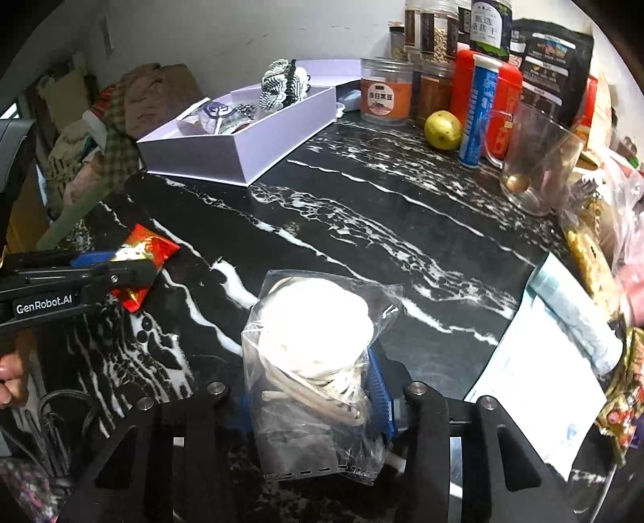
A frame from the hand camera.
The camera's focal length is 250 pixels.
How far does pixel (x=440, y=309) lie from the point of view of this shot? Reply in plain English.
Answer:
Pixel (x=440, y=309) has a depth from the camera of 13.9 cm.
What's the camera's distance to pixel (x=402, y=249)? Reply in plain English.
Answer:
Seen from the camera, pixel (x=402, y=249) lies at a depth of 17.0 cm.
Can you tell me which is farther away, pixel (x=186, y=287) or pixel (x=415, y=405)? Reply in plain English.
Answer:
Of pixel (x=186, y=287) and pixel (x=415, y=405), the one farther from the camera is pixel (x=186, y=287).
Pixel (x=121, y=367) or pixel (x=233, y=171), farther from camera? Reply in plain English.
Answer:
Comparing pixel (x=121, y=367) with pixel (x=233, y=171), the object at greater depth is pixel (x=233, y=171).
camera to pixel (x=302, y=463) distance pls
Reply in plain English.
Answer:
Pixel (x=302, y=463) has a depth from the camera of 7.0 cm.
